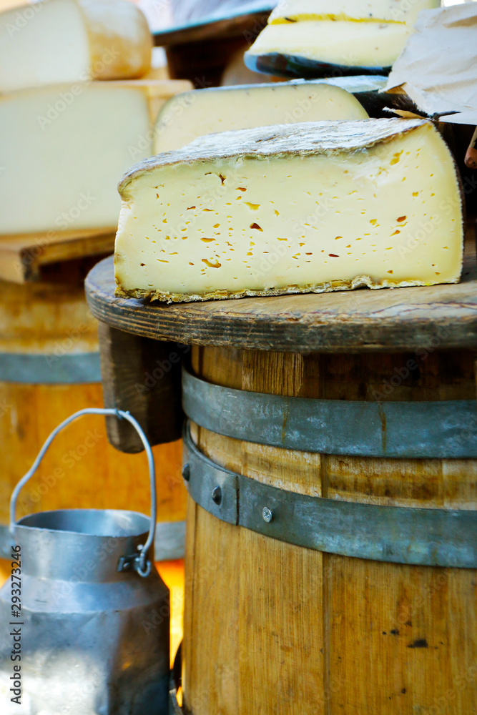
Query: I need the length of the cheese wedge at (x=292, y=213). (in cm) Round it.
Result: 21
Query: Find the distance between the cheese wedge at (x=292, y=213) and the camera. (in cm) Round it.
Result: 60
